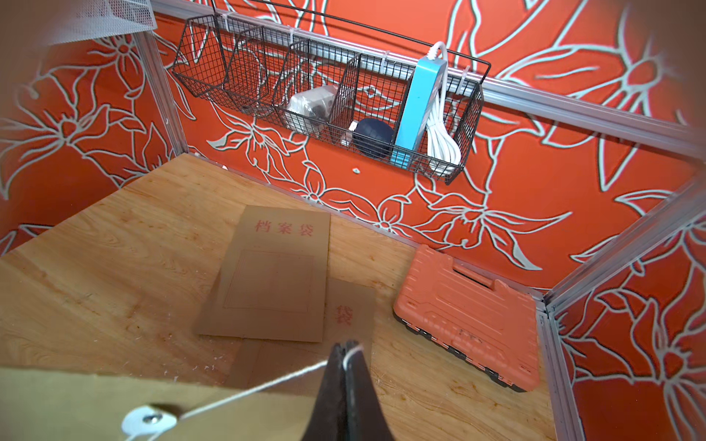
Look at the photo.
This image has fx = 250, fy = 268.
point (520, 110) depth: 42.5 centimetres
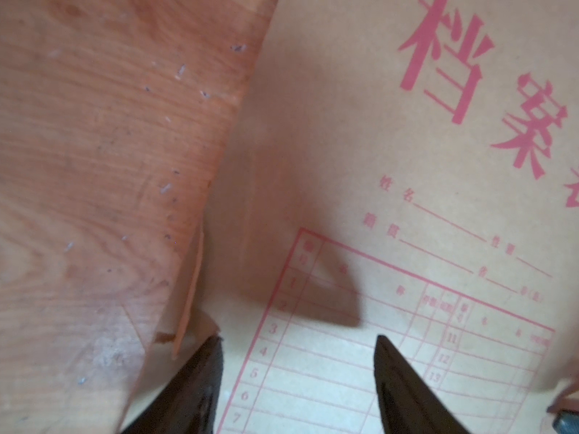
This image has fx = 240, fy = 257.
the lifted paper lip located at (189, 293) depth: 9.0 centimetres
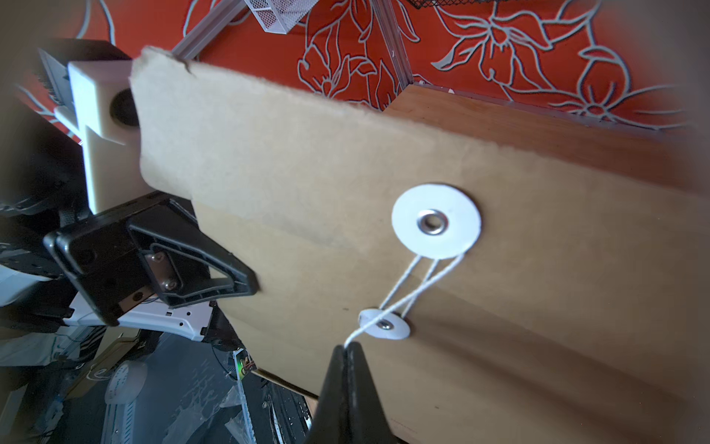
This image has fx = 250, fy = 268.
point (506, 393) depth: 11.2 centimetres
